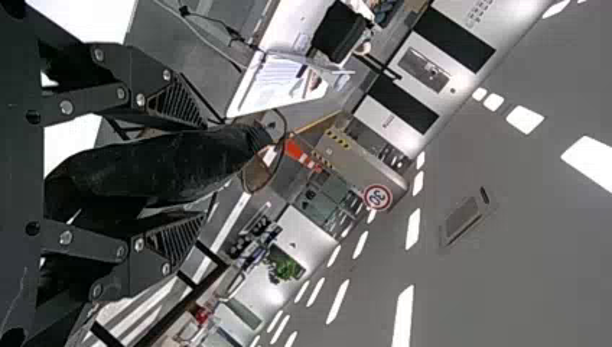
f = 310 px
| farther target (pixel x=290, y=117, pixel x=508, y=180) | pixel x=290, y=117 |
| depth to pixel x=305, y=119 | 6.04 m |
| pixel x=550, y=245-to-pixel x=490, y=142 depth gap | 2.77 m |
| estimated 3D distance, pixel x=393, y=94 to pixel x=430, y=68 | 1.29 m |
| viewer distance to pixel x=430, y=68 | 9.30 m |
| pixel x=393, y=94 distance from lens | 9.78 m |
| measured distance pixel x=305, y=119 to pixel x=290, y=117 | 0.91 m |
